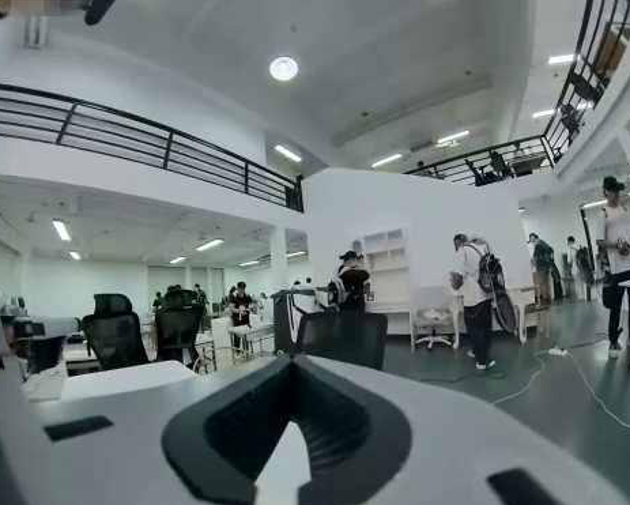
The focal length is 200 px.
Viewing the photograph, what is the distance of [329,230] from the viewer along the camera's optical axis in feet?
13.887

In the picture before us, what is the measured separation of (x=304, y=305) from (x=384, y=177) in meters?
2.686

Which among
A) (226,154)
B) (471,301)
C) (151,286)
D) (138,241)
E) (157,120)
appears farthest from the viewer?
(151,286)

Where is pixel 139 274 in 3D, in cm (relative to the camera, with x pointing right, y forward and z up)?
(-564.0, 520.1, -70.5)

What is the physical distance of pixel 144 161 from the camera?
225.3 cm

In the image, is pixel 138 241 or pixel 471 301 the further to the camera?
pixel 138 241

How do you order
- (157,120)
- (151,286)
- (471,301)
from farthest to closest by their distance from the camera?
1. (151,286)
2. (157,120)
3. (471,301)

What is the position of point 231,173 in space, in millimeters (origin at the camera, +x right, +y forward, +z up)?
(-1544, 3523, 1508)

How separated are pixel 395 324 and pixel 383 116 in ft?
19.042

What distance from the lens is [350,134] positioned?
621.3cm

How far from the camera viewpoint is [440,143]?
6043 millimetres

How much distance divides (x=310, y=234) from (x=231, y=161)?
89.72 inches

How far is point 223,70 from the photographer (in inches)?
127.65

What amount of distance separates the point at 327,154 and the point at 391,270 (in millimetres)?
4618

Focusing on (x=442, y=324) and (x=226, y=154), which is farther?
(x=226, y=154)

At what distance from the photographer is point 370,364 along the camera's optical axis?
75.3cm

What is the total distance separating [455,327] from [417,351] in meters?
0.641

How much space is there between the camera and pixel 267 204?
12.440ft

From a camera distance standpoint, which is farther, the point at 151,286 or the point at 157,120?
the point at 151,286

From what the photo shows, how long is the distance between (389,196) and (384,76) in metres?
3.474

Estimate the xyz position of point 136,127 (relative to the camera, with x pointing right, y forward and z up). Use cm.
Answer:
(-263.1, 212.1, 193.2)

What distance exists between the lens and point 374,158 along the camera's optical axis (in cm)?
744.4

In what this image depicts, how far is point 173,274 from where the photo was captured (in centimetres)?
591.4
